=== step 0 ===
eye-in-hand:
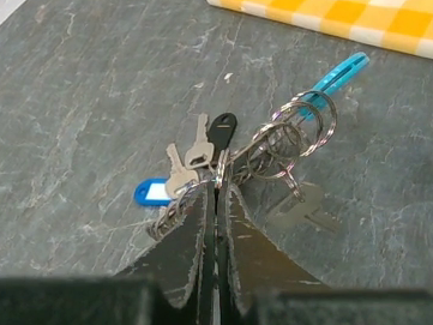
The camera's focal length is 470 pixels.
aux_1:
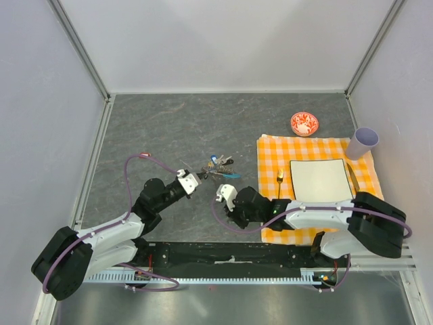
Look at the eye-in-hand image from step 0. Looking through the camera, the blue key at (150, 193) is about 34.2 cm away.
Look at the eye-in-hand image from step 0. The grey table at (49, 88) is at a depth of 46.0 cm.
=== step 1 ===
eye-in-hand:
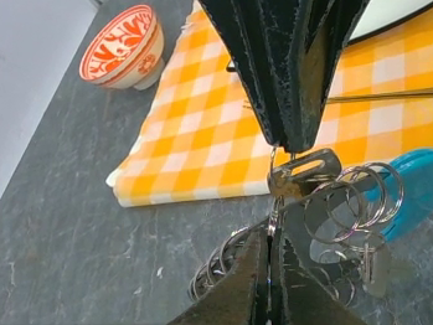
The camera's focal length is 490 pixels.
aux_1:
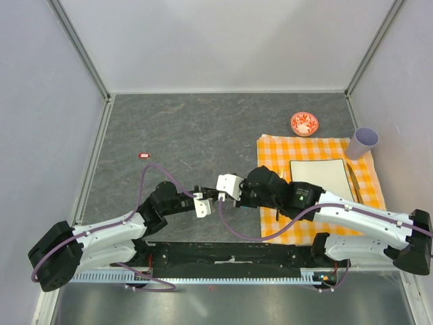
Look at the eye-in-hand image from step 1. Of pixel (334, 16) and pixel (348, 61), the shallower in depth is pixel (334, 16).
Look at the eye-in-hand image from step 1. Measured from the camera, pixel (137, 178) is 48.5 cm away.
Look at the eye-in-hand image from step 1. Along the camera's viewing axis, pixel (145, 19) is 59.6 cm out.
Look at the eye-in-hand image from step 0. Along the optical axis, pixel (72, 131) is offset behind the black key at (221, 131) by 6.6 cm.
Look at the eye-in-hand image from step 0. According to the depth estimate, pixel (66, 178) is 38.4 cm from the camera.
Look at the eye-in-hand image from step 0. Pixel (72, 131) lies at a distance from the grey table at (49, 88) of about 7.5 cm.
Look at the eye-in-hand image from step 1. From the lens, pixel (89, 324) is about 43.4 cm away.
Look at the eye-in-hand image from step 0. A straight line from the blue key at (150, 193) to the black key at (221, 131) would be 6.9 cm long.
